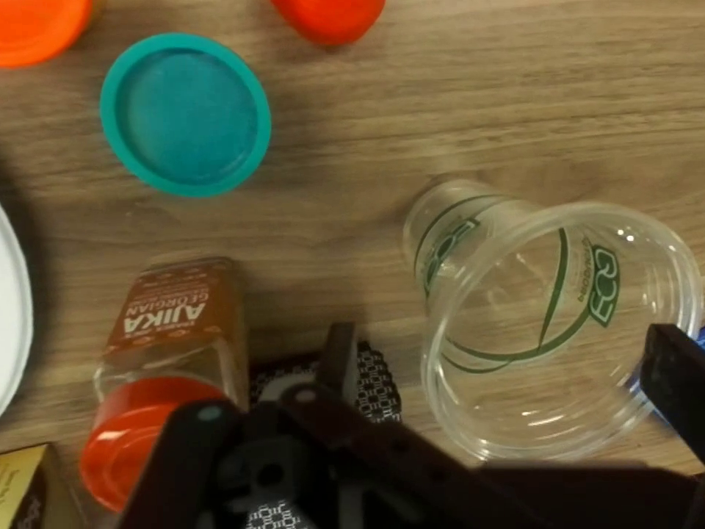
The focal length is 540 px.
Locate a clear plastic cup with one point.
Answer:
(599, 286)

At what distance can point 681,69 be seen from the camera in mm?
254

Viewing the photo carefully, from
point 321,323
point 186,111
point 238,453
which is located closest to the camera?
point 238,453

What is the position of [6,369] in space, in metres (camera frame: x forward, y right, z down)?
(0.240, -0.144, 0.044)

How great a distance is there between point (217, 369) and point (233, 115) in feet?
0.28

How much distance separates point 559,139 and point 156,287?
0.20 meters

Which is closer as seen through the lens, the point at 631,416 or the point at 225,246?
the point at 631,416

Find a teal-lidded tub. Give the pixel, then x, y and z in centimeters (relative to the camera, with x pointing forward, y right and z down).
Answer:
[186, 117], at (18.1, -5.3, -4.8)

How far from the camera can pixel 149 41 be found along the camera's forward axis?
6.58 inches

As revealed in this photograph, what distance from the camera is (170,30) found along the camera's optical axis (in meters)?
0.21

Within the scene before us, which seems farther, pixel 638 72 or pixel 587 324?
pixel 638 72

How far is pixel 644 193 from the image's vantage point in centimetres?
27.8

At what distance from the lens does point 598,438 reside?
188 millimetres

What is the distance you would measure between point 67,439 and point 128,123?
0.18 meters

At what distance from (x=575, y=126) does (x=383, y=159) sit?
3.83 inches

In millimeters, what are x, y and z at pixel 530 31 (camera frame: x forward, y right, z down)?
(236, 80, -104)

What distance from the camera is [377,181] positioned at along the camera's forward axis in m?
0.25

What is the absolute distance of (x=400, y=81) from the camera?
0.24 m

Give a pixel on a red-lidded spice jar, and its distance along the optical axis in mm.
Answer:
(170, 312), 206 mm

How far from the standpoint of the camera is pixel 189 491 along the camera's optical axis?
8.9cm
